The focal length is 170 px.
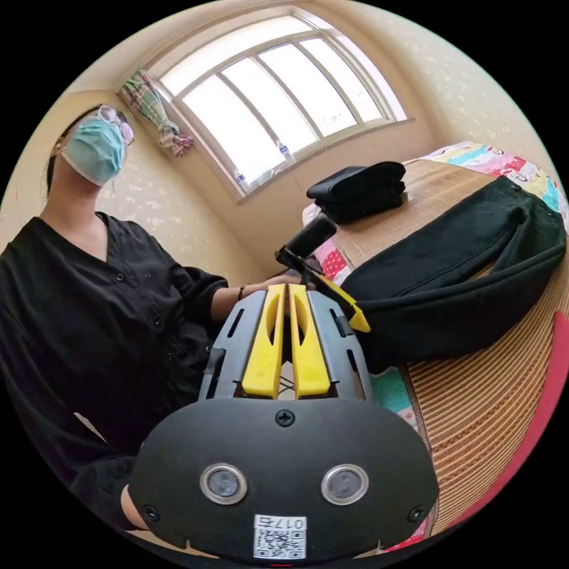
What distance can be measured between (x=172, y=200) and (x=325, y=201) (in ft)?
3.902

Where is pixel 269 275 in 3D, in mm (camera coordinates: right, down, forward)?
(-156, -173, 1802)

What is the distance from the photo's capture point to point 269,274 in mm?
1797

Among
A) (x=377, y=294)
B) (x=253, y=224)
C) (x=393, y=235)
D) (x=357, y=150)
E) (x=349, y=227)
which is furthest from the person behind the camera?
(x=253, y=224)

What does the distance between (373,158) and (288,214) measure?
2.928ft

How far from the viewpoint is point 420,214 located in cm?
35.1

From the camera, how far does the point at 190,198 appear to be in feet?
3.885

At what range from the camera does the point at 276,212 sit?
137.0 centimetres

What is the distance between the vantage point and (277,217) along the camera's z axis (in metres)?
1.400

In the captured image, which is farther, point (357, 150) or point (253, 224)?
point (253, 224)

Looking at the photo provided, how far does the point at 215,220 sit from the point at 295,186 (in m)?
0.779

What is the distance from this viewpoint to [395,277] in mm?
253

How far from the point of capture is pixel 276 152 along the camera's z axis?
1176 millimetres

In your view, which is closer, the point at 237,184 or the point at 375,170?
the point at 375,170

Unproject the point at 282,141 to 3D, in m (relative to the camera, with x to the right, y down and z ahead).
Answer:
(-0.011, -1.300, 1.095)

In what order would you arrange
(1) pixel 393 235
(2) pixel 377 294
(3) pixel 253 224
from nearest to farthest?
(2) pixel 377 294
(1) pixel 393 235
(3) pixel 253 224

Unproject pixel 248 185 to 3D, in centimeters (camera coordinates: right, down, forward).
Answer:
(-31.4, -94.7, 129.4)

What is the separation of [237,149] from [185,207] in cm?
73.8

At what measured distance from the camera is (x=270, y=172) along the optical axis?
48.47 inches

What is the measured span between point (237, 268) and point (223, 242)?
26.7 centimetres

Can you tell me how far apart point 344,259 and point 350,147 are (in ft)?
4.033

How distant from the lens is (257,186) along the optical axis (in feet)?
4.174

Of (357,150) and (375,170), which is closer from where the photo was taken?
(375,170)
